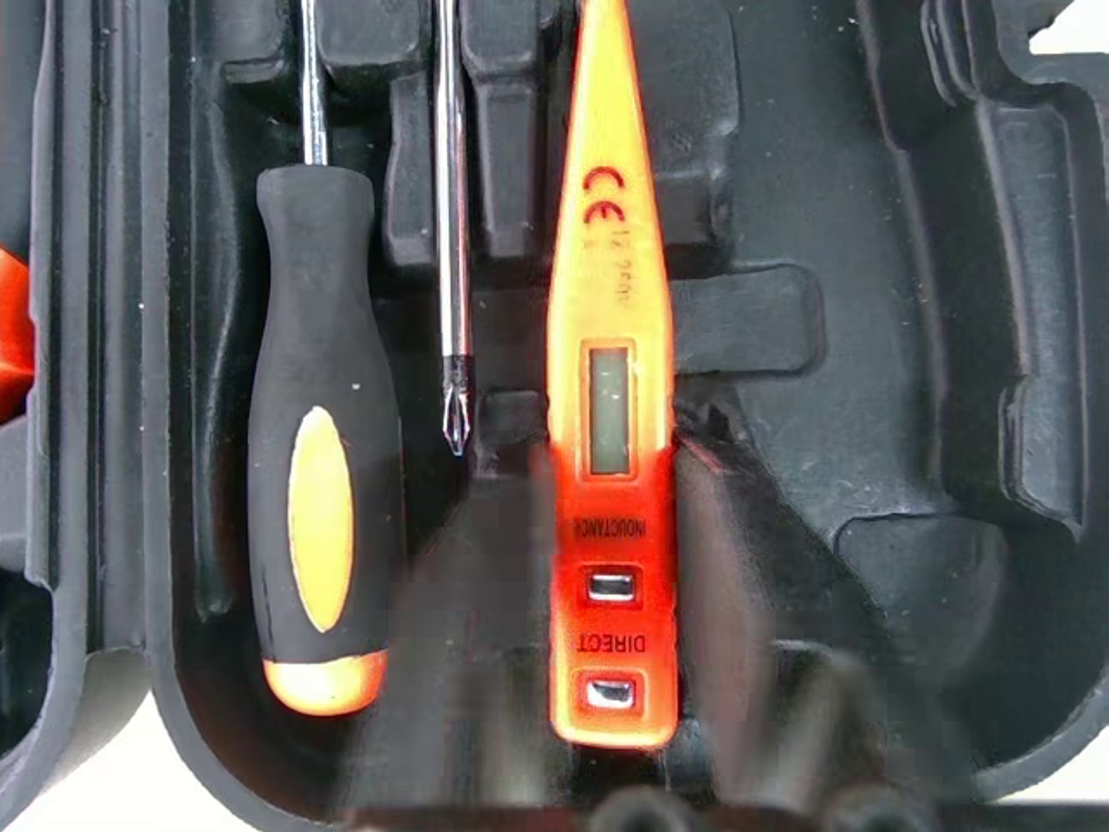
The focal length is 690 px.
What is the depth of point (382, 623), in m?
0.10
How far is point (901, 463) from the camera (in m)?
0.12
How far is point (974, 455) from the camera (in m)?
0.11
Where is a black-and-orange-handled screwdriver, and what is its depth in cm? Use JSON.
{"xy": [321, 503], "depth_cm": 9.8}
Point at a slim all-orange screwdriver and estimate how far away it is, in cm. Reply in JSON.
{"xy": [612, 380], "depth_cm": 9.0}
